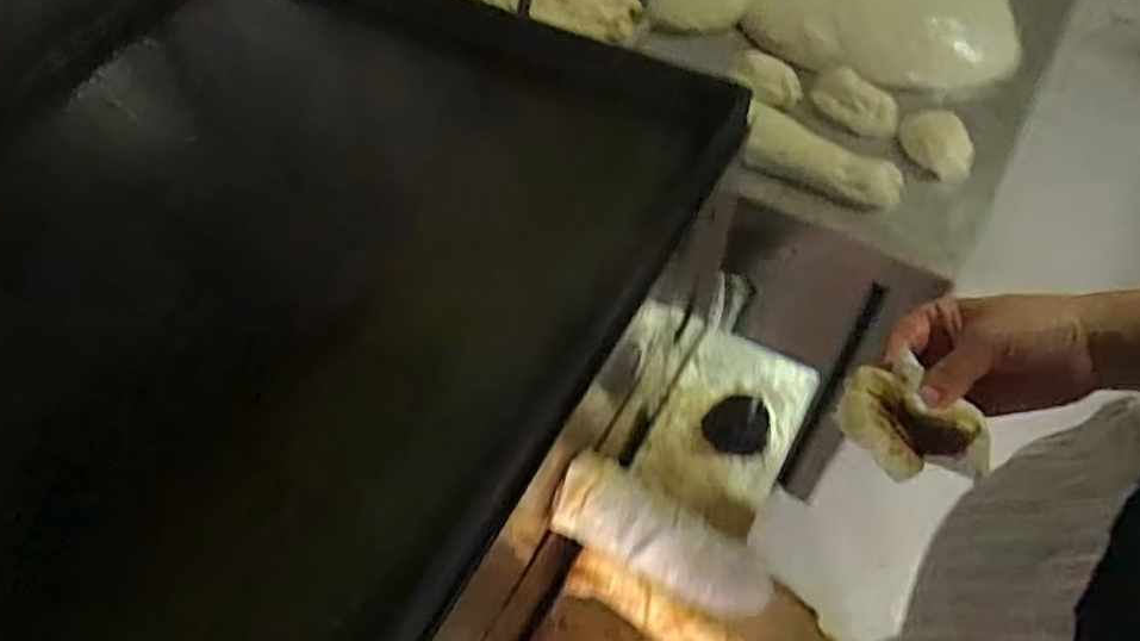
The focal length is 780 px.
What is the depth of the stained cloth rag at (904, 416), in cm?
44.2
